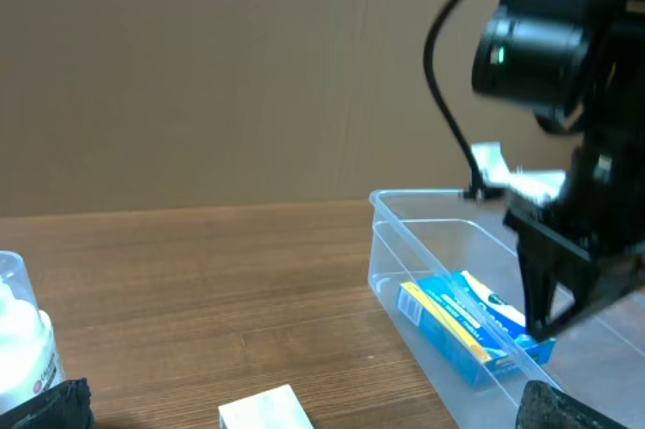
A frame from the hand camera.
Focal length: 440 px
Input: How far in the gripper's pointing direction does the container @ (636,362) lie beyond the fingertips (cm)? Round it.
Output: Roughly 17 cm
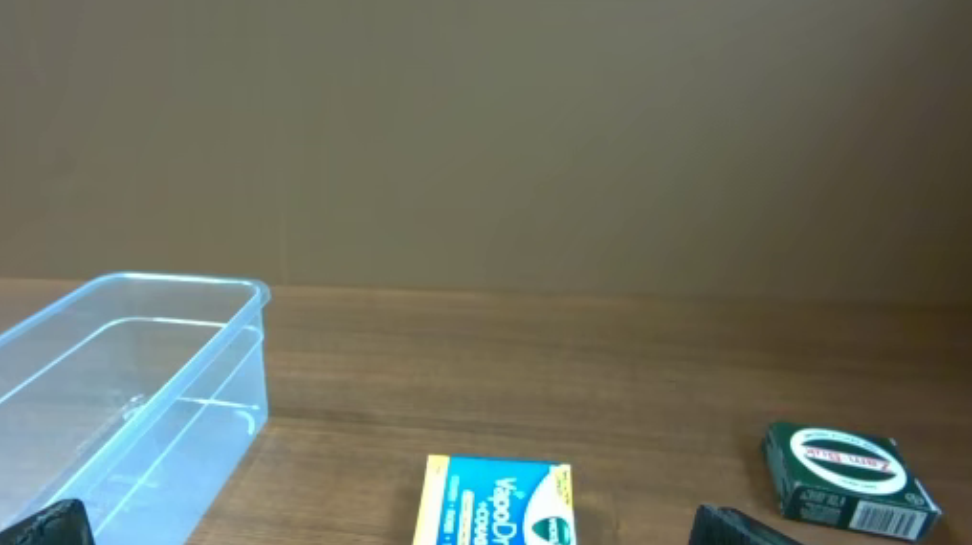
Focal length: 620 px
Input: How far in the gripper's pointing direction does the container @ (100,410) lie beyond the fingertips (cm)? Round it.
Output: Roughly 29 cm
